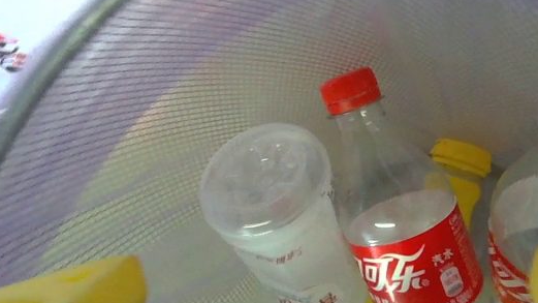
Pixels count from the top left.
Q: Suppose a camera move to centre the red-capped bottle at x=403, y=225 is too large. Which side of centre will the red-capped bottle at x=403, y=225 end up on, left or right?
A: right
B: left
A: B: left
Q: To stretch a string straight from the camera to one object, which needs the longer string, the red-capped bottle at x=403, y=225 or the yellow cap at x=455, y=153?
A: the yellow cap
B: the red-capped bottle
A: A: the yellow cap
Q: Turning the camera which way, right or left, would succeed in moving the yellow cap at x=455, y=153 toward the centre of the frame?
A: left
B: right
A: B: right
